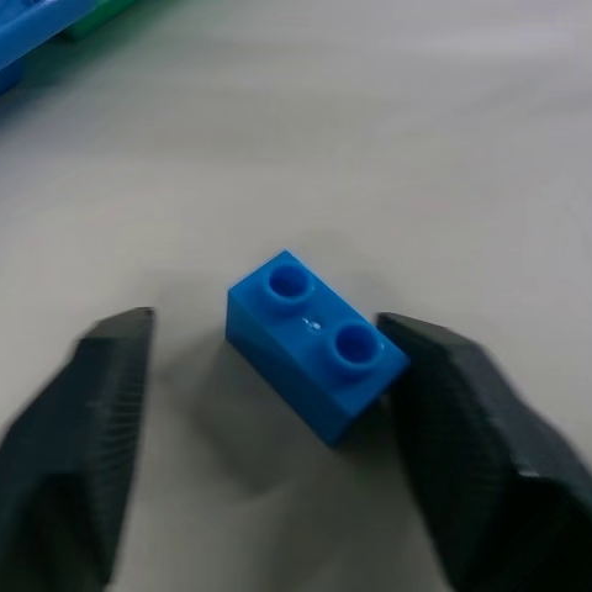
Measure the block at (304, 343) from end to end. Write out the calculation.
True size ≈ 3.2 cm
Opposite edges: (238, 283), (370, 402)
Size in pixels = √((370 - 238)² + (402 - 283)²) = 178 px
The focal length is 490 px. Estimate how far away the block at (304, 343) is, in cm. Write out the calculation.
Depth = focal length × true size / size in pixels = 490 × 3.2 / 178 = 8.8 cm
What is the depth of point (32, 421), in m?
0.067
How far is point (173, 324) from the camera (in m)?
0.108
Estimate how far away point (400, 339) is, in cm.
9.5
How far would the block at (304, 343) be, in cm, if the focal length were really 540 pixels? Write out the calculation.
Depth = focal length × true size / size in pixels = 540 × 3.2 / 178 = 9.7 cm
